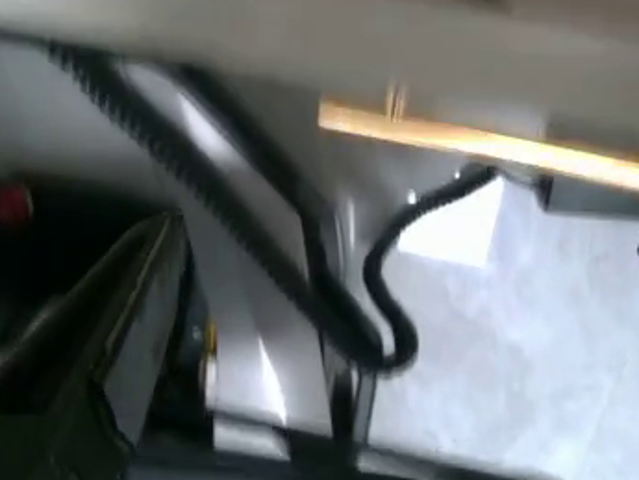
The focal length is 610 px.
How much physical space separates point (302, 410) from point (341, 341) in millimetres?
79

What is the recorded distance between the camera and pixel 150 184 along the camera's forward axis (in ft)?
1.614

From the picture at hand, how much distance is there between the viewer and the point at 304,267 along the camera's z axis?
47.5cm

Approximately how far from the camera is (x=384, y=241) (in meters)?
0.709

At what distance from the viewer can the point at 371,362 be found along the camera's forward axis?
509 mm

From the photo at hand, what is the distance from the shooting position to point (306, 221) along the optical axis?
0.472 meters

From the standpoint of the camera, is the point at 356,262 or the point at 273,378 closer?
the point at 273,378

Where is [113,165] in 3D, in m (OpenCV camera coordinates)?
(-0.162, -0.058, 0.492)

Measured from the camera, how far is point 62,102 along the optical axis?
1.569 feet

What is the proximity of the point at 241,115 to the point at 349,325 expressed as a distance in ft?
0.618

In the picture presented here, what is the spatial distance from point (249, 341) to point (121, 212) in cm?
14.7

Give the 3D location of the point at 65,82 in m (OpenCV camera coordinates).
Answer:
(-0.191, -0.119, 0.472)

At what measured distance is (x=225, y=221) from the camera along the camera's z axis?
0.455 meters

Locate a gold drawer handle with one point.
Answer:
(526,151)

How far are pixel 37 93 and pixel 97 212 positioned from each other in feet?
0.326

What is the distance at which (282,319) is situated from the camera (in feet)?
1.623

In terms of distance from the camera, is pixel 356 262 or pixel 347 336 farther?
pixel 356 262
